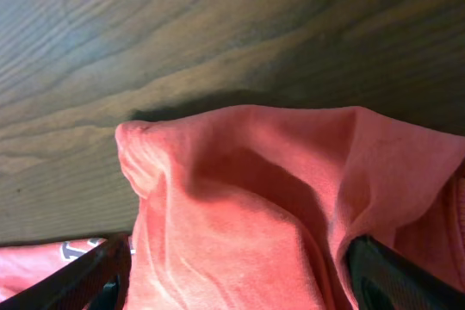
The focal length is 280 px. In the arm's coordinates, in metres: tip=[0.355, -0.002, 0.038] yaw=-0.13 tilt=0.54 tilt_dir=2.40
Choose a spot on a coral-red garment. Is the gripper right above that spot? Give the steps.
Coral-red garment: at (266, 182)
Where the gripper would land: (262, 232)
Gap right in the image ≈ -0.003 m
Gap up in the image ≈ 0.019 m
Image right, in the arm's axes = (cos(yaw), sin(yaw)) = (cos(-0.13), sin(-0.13)) = (0.992, -0.130)
Image up, in the arm's axes = (-sin(yaw), cos(yaw)) = (0.130, 0.992)
Move = gap right × image right + gap up × image up = -0.003 × (0.992, -0.130) + 0.019 × (0.130, 0.992) = (-0.001, 0.019) m
Target = tip + move = (0.355, -0.002) + (-0.001, 0.019) = (0.354, 0.017) m
Length of the move = √((-0.001)² + 0.019²) = 0.019 m
Lined up (within 0.02 m)? 0.019 < 0.02, so yes
